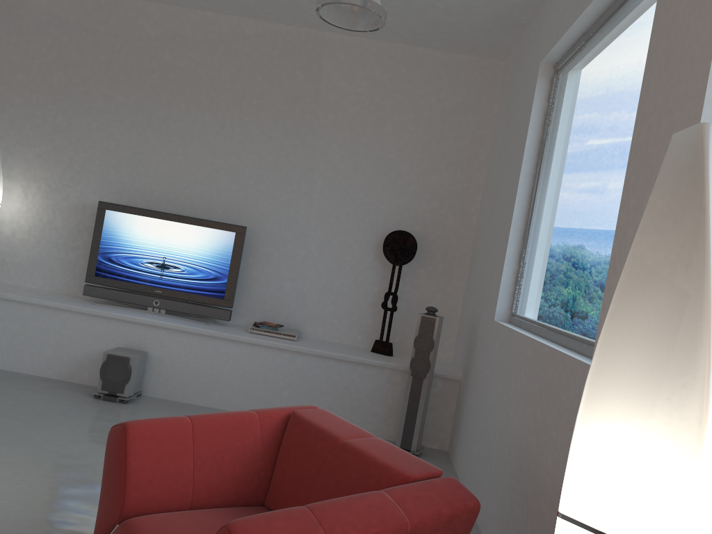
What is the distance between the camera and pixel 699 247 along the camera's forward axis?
102cm

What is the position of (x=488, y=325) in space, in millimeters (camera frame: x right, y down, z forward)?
(949, 421, 4419)

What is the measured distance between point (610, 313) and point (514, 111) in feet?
13.3

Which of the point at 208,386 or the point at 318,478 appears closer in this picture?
the point at 318,478

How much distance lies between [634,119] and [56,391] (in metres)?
4.54

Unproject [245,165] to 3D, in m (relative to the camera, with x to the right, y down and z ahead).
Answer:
(-1.04, -0.96, 5.80)

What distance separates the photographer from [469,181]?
575 cm

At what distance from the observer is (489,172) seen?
5.52 meters

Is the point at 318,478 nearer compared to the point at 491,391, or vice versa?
the point at 318,478

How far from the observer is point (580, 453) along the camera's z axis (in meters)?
1.10

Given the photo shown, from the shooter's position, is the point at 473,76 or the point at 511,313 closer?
the point at 511,313

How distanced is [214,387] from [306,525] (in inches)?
143

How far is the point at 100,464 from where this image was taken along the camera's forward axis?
11.9ft

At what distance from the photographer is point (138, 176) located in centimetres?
582

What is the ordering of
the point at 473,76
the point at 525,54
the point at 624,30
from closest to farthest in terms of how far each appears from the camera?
the point at 624,30 < the point at 525,54 < the point at 473,76

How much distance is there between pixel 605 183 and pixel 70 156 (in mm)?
4900

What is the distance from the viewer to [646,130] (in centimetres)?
176

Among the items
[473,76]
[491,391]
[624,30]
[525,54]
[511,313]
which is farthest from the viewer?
[473,76]

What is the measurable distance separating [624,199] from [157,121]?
4.94m

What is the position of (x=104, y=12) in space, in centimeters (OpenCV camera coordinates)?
(-237, -240, 582)

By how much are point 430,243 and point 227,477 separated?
3.64 metres

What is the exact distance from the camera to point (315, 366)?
17.0 ft

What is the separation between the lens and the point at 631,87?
2826 mm
